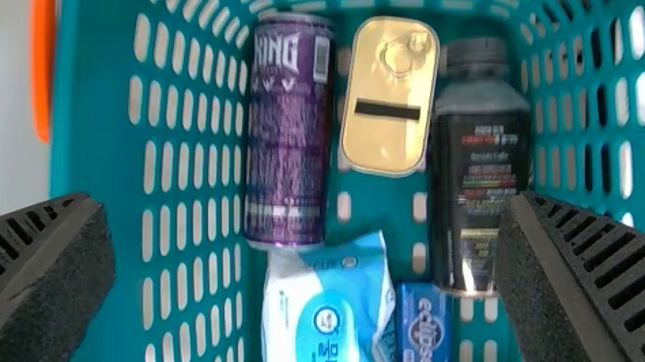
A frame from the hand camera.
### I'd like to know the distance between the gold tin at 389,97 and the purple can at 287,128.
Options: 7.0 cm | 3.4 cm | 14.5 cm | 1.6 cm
7.0 cm

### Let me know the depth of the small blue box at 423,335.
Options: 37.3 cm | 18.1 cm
37.3 cm

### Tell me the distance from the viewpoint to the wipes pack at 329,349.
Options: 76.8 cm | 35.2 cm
35.2 cm

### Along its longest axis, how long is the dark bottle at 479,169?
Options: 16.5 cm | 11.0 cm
16.5 cm

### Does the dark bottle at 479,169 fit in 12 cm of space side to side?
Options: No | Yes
Yes

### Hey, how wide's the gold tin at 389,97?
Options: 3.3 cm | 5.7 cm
5.7 cm

